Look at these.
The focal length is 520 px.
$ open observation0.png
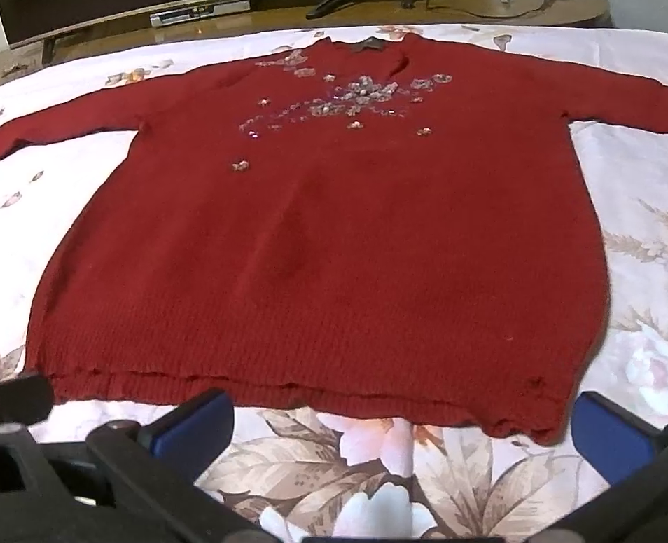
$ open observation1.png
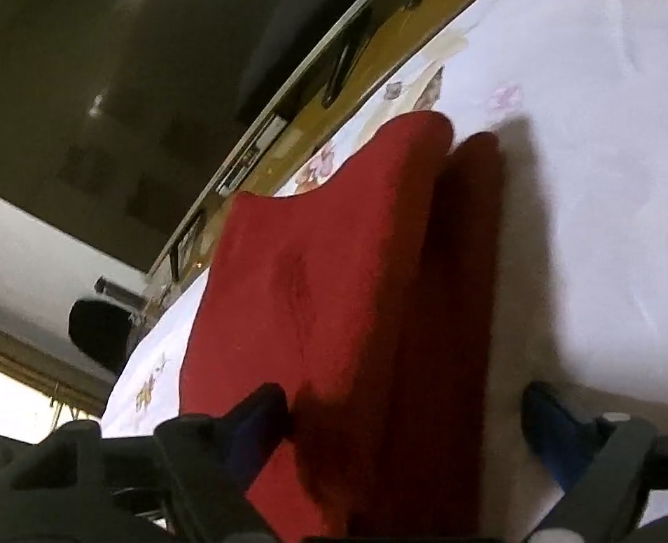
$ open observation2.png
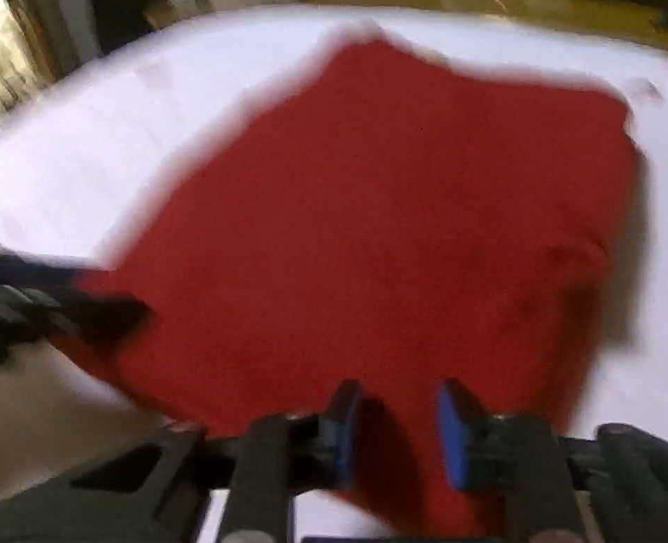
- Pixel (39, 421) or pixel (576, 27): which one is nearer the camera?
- Pixel (39, 421) is closer to the camera.
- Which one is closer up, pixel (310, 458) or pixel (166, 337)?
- I'd say pixel (310, 458).
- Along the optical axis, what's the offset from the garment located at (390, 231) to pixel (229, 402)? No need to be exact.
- Depth difference is -4 cm.
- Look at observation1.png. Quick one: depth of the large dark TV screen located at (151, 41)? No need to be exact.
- The camera is 88 cm from the large dark TV screen located at (151, 41).
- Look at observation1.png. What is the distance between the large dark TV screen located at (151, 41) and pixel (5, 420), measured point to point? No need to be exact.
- roughly 329 cm
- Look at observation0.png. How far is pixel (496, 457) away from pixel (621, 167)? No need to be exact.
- Best guess: 30 cm.
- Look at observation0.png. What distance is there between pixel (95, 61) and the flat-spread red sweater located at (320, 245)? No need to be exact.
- I'd say 68 cm.
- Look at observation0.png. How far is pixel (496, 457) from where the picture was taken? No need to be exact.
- Depth: 23 cm.
